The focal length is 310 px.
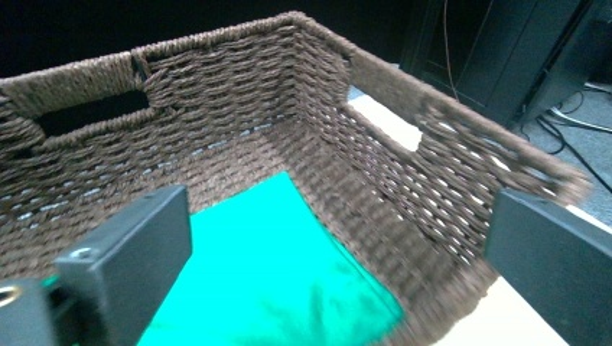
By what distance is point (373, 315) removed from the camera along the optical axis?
0.193 m

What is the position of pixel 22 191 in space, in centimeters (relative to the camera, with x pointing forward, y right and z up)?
(25.2, -22.9, -1.5)

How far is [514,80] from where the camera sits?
1258 millimetres

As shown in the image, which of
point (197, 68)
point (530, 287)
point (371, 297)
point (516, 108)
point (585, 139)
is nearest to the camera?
point (530, 287)

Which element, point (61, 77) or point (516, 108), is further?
point (516, 108)

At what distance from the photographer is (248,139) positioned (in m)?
0.344

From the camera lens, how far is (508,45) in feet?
3.996

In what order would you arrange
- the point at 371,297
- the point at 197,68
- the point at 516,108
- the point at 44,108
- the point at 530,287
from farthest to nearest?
the point at 516,108, the point at 197,68, the point at 44,108, the point at 371,297, the point at 530,287

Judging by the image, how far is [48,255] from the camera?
0.804 feet

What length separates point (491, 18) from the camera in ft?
3.774

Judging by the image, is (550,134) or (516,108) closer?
(516,108)

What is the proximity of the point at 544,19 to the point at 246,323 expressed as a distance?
4.602ft

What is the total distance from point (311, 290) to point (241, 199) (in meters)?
0.099

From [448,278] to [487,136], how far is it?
0.371ft

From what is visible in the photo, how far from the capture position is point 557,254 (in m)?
0.068

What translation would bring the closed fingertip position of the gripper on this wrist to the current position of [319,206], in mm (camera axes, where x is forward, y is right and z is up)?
(169, 4, -24)

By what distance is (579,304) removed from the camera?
0.064 m

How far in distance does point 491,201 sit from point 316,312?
12.6cm

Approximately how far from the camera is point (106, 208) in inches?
10.95

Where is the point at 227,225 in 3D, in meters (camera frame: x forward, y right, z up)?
(0.247, -0.062, -0.042)

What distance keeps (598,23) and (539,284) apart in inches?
57.16

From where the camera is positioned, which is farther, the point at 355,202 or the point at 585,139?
the point at 585,139

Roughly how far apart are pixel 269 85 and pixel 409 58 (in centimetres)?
123.8

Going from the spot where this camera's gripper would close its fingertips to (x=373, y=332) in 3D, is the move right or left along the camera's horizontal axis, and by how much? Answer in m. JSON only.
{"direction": "right", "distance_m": 0.031}

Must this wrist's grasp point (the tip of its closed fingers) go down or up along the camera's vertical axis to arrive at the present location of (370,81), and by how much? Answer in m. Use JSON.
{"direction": "up", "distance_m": 0.076}

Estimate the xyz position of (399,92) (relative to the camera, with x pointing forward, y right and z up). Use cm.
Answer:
(21.7, 6.5, 5.5)

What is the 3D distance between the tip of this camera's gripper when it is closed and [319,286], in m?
0.116
